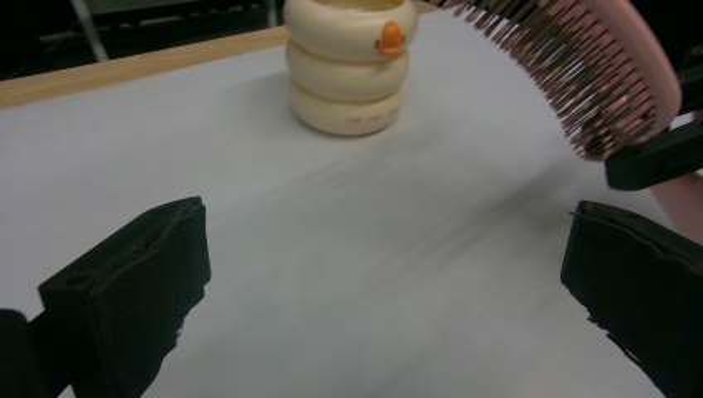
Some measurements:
| shallower of the spot at pixel (383, 150) and the spot at pixel (219, 292) | spot at pixel (219, 292) |
| point-to-point distance the spot at pixel (287, 169)–the spot at pixel (219, 292) (mm) | 108 |
| nearer of the spot at pixel (330, 246) and the spot at pixel (332, 92) | spot at pixel (330, 246) |
| further back: the spot at pixel (287, 169) or the spot at pixel (395, 264) | spot at pixel (287, 169) |
